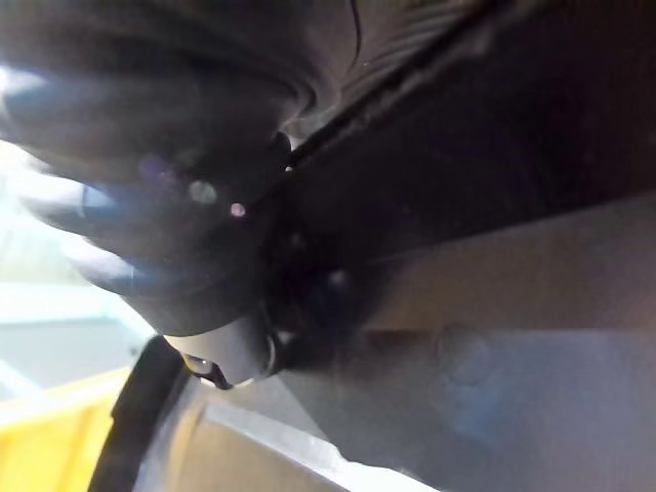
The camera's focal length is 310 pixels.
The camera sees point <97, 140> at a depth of 4.5 centimetres.
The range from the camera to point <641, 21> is 6.2 centimetres.
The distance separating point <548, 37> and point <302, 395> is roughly 10.9 centimetres.
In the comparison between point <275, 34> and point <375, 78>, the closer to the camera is point <275, 34>.
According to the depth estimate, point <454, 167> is 7.9 centimetres from the camera.
